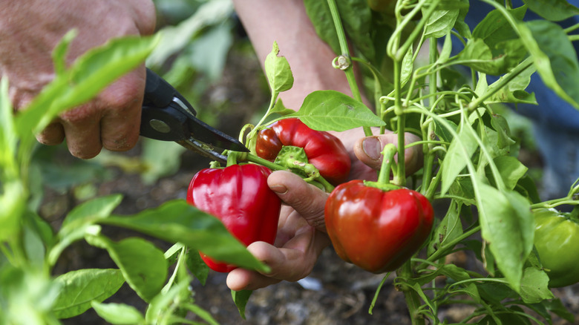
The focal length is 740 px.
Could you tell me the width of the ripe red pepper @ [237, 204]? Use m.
0.071 meters.
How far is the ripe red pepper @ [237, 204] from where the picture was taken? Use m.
0.541 meters.
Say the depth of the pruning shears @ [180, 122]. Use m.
0.579 meters.
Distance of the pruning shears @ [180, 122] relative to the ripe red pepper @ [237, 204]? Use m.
0.087 meters.
